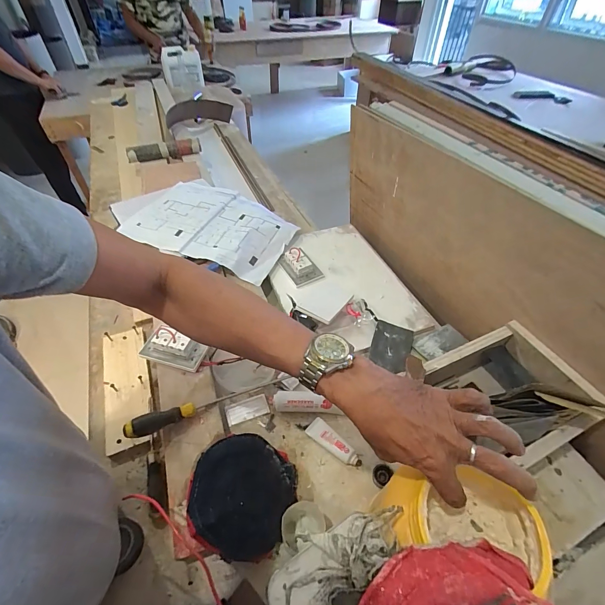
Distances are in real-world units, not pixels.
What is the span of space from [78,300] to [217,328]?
5.128 feet

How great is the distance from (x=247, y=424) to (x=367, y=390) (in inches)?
13.45

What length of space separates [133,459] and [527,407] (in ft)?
2.019

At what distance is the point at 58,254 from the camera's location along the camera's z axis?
26.1cm

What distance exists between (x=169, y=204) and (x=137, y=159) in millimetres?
407

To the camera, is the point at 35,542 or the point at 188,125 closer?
the point at 35,542

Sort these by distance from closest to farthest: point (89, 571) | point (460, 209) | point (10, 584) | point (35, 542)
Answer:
point (10, 584) < point (35, 542) < point (89, 571) < point (460, 209)

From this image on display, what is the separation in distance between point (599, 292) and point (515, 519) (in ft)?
1.134

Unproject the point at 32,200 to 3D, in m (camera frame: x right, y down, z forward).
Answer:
(-0.216, -0.082, 0.259)

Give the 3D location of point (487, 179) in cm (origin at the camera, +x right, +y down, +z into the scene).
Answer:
(32.9, -21.8, 57.1)

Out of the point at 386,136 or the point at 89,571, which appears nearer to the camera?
the point at 89,571

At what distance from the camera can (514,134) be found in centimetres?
184.9

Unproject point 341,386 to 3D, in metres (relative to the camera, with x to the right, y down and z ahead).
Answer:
(0.038, 0.083, 0.318)

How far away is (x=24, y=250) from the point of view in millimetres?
246

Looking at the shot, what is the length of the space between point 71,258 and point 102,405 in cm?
44.3

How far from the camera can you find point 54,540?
281 mm

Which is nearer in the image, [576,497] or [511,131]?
[576,497]

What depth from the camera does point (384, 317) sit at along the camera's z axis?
72.0 cm

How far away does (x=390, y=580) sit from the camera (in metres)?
0.255

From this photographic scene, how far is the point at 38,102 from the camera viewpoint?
6.530ft

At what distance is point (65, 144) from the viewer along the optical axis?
6.915 ft

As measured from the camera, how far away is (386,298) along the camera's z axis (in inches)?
30.17

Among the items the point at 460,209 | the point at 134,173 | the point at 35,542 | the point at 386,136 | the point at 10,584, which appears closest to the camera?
the point at 10,584
